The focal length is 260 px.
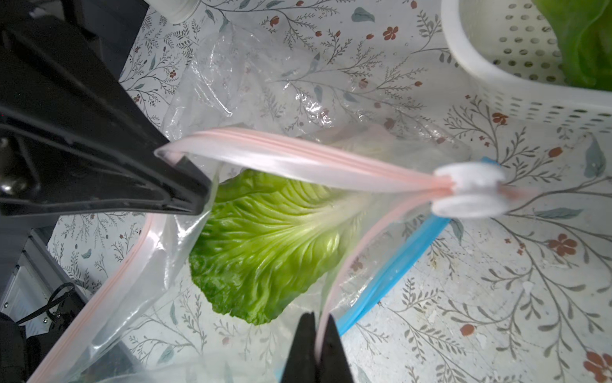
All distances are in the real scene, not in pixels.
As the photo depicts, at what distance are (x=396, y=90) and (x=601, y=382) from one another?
263mm

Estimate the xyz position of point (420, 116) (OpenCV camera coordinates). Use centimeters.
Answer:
(11.6, -7.0, 25.4)

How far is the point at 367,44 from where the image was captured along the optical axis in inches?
11.59

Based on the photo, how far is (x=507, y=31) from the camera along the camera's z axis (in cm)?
22.4

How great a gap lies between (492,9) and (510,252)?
21.1 cm

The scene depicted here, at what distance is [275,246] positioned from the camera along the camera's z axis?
16.4 cm

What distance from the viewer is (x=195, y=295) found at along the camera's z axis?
345 mm

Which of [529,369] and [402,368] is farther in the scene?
[402,368]

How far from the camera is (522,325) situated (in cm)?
19.6

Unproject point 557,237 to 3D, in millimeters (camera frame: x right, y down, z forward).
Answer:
(195, 33, 193)

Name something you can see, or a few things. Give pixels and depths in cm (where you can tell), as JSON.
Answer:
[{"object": "chinese cabbages", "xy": [269, 241], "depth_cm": 16.5}, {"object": "white slider", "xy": [467, 187]}, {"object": "pink zip track", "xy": [281, 152]}]

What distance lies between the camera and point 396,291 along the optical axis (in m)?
0.24

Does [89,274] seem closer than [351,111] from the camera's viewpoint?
No

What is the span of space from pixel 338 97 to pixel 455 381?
0.27m

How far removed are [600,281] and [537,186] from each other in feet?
0.23

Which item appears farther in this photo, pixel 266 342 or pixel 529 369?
pixel 266 342

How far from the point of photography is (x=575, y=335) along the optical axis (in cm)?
18.1

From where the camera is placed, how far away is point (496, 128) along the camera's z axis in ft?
0.73
